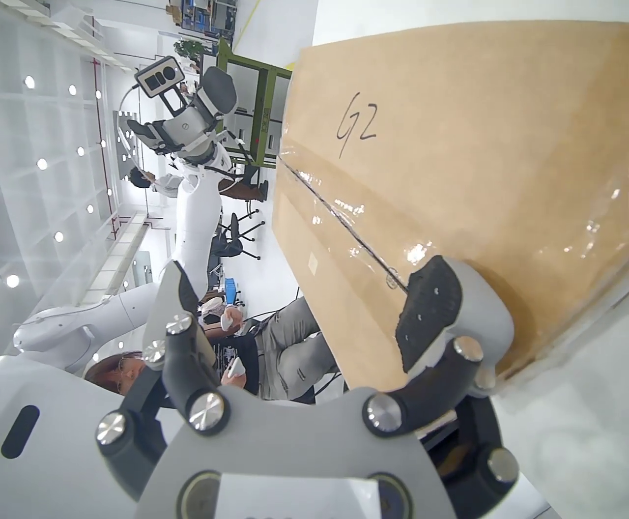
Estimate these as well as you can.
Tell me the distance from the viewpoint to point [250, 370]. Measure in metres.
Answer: roughly 1.034 metres
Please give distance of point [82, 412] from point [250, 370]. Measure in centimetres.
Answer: roughly 77.6 centimetres
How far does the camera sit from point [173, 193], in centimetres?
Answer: roughly 263.6 centimetres
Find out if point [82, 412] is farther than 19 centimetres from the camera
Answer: yes
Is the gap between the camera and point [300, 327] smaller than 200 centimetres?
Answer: yes
